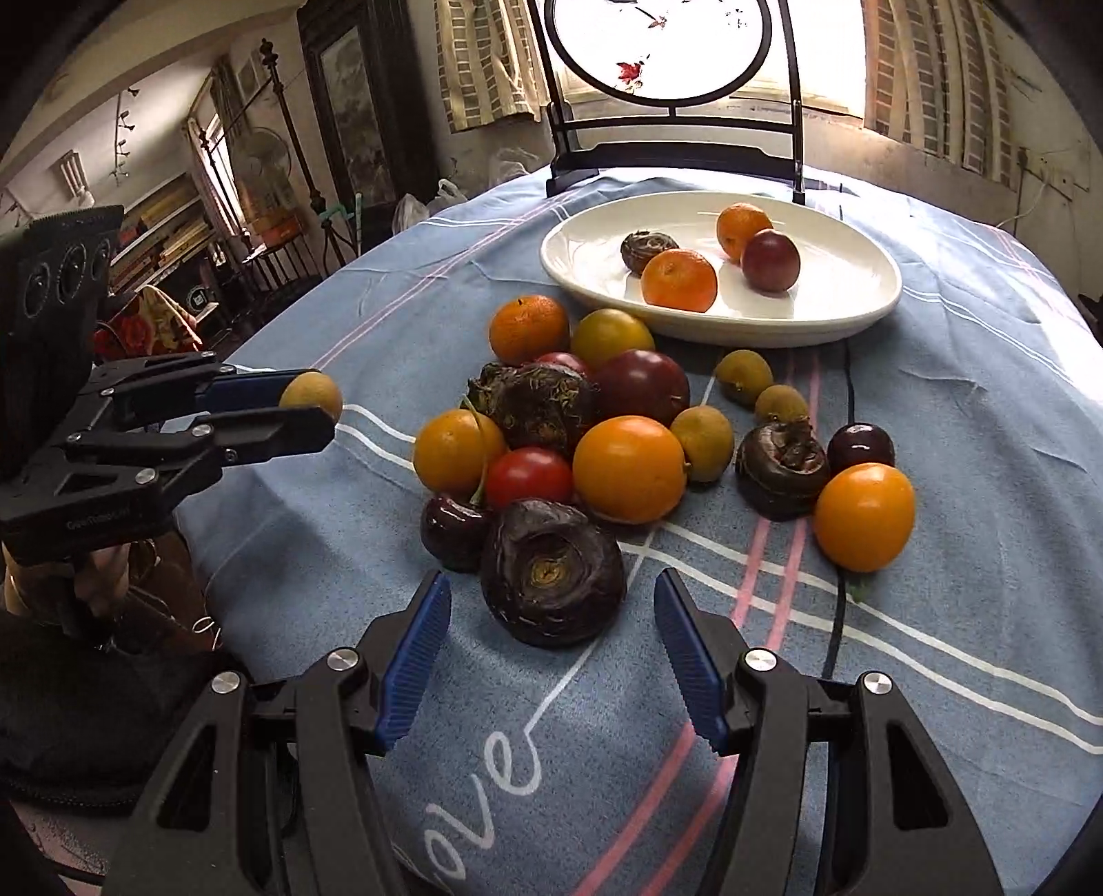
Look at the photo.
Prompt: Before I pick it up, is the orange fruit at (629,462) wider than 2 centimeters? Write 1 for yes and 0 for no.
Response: 1

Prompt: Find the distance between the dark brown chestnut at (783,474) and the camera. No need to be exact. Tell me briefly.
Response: Roughly 13 centimeters.

